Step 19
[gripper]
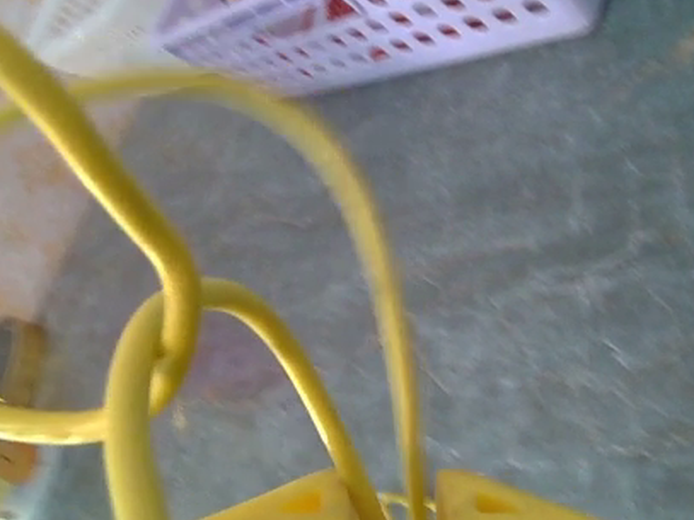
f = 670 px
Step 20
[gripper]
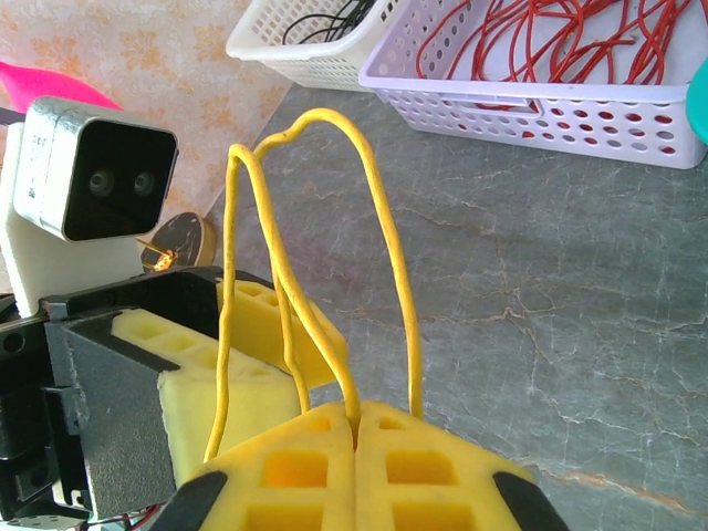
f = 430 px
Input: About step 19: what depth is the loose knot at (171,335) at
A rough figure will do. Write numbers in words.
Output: Six centimetres
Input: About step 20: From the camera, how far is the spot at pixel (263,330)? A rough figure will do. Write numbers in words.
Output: Seventeen centimetres
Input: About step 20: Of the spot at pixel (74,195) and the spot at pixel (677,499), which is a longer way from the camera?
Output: The spot at pixel (677,499)
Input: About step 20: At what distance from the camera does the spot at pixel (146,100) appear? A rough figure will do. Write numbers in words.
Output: Fifty-eight centimetres
